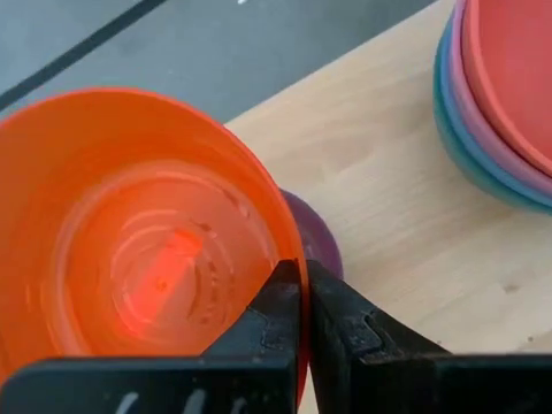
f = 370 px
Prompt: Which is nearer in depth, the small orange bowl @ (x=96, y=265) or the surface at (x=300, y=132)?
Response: the small orange bowl @ (x=96, y=265)

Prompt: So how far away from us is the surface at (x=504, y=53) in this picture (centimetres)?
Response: 18.1 centimetres

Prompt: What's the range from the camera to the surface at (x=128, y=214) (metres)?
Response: 0.141 metres

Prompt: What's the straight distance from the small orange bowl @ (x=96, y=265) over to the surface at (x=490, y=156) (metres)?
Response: 0.173 metres

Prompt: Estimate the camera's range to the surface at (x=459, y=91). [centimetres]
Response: 16.2 centimetres

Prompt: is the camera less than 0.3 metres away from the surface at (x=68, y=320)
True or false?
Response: true

